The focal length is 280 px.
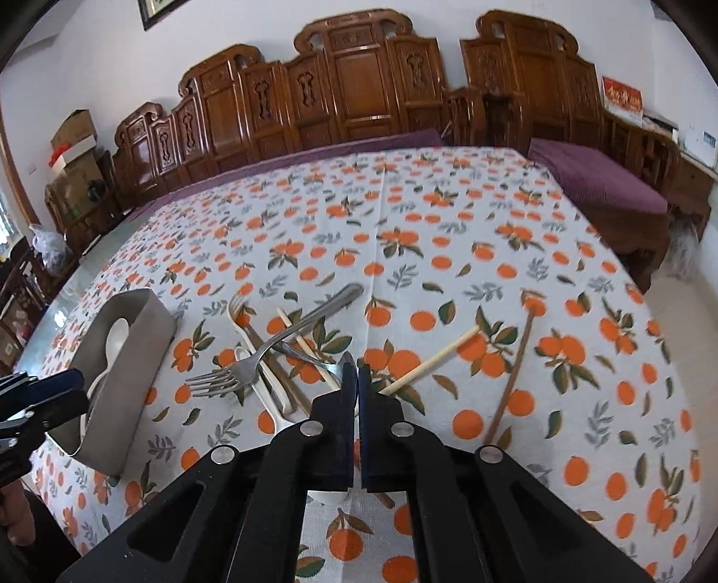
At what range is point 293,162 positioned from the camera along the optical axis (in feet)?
3.436

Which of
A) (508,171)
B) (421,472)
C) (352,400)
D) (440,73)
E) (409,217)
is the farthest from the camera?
(440,73)

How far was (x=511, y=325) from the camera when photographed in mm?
208

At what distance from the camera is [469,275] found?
0.846 feet

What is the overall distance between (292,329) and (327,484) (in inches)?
7.36

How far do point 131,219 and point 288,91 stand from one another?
114.0 cm

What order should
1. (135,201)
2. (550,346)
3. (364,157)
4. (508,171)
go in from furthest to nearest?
(135,201) → (364,157) → (508,171) → (550,346)

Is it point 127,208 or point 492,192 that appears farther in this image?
point 127,208

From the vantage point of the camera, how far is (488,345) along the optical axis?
0.200 metres

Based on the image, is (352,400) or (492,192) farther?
(492,192)

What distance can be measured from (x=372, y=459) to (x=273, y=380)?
0.508ft

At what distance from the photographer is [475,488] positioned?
0.059 metres

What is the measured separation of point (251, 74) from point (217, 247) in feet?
3.917

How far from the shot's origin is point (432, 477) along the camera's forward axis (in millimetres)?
58

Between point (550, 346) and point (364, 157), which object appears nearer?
point (550, 346)

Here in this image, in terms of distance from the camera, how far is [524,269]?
250 mm

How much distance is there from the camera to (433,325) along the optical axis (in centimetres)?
22.5

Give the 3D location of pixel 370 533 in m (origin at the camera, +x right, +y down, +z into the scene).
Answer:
(0.007, 0.141, 0.120)

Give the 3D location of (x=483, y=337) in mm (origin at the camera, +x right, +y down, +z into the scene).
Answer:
(99, 36, 206)

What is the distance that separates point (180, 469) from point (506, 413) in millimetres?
250

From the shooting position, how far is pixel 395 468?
0.221 feet

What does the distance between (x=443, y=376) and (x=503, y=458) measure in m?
0.131

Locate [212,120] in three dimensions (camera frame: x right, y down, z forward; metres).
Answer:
(-0.761, -0.908, 1.135)
